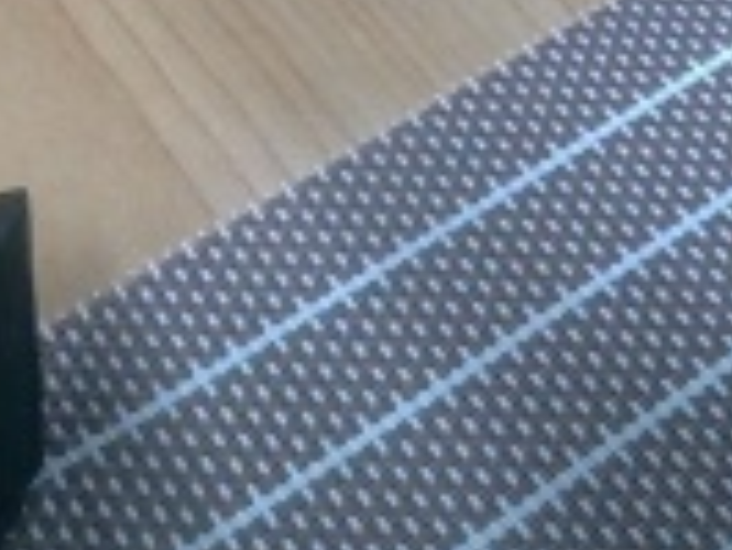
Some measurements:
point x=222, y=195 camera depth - 0.117 m
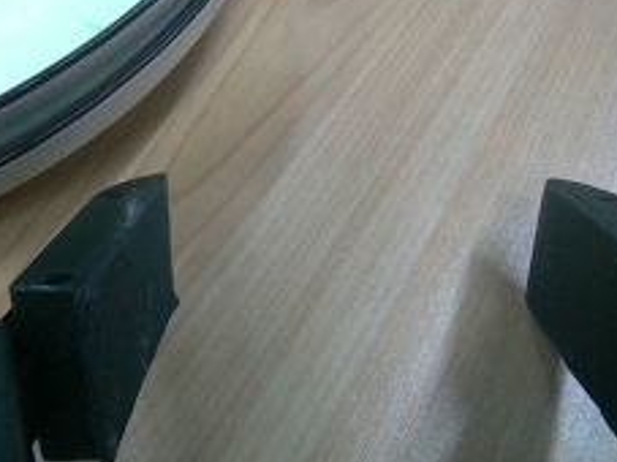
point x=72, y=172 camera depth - 0.115 m
